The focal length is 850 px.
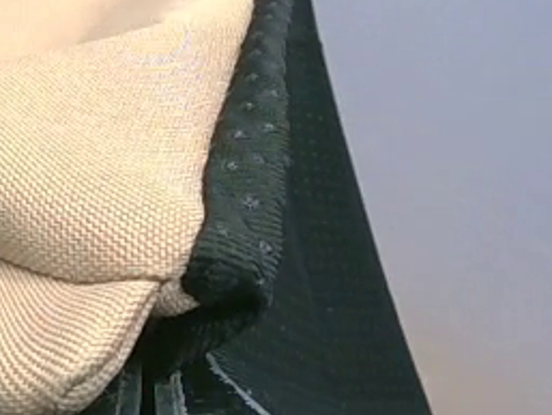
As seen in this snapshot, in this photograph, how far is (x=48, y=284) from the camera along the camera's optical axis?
9.7 centimetres

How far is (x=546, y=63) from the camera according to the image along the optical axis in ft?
2.032

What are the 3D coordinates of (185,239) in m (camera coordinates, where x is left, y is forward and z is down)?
(0.011, 0.102, 0.004)

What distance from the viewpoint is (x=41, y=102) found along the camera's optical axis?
0.116m

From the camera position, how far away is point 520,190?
658 mm

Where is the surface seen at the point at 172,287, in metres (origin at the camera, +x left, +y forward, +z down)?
(0.013, 0.101, 0.010)

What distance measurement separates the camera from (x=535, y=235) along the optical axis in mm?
661

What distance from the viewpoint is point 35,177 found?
10.2 cm

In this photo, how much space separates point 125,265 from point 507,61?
0.579 meters

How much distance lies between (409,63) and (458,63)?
0.131ft

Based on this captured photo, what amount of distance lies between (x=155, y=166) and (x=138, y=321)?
23 mm

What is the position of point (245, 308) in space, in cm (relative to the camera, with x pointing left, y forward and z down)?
(0.4, 10.8, 1.3)

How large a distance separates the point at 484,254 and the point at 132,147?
0.606 meters

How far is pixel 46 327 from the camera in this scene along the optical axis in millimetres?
89

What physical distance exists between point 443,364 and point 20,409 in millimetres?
687

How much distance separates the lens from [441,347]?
73.6 cm

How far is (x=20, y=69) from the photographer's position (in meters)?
0.122
